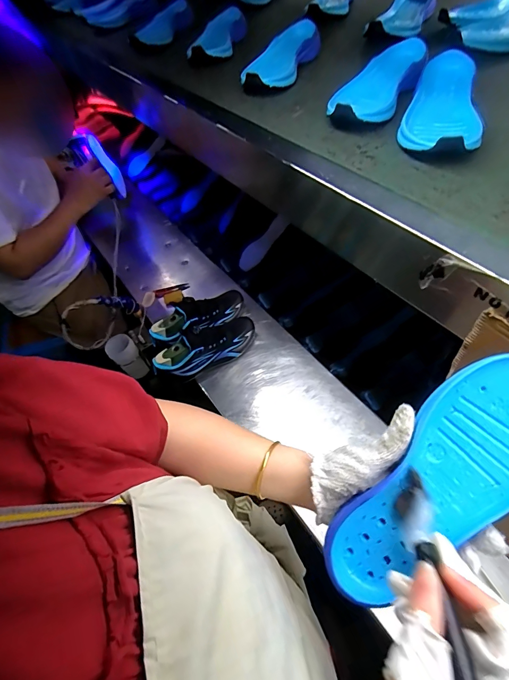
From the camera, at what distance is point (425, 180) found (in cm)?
40.9

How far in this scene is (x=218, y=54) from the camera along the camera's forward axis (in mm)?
721

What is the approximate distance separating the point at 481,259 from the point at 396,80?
1.229ft

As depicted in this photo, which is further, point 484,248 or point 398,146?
point 398,146

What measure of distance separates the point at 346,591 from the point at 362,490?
3.05 inches

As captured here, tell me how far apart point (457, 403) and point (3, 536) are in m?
0.321

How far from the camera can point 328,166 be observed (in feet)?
1.464

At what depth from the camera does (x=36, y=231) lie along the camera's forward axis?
941 mm

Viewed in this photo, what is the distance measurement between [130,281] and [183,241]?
0.208 m

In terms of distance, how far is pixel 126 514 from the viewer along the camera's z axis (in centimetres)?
21.4

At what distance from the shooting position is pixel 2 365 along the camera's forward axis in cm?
22.6

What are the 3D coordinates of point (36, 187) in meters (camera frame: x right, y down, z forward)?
(-0.666, -0.466, 1.051)

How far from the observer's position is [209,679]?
6.98 inches

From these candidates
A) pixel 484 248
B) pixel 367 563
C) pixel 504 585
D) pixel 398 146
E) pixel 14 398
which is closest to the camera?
pixel 14 398

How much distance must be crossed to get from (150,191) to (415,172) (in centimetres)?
113.6

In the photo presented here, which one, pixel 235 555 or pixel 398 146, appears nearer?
pixel 235 555

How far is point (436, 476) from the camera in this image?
0.290 m

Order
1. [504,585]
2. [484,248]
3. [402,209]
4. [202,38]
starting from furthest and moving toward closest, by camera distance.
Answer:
[202,38], [504,585], [402,209], [484,248]

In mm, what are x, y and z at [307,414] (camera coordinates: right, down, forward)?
(107, 150, 697)

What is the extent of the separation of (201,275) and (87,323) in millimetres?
435

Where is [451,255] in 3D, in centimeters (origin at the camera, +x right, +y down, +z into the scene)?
(19.1, -8.2, 33.3)

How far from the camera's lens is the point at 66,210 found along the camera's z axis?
95.1 centimetres
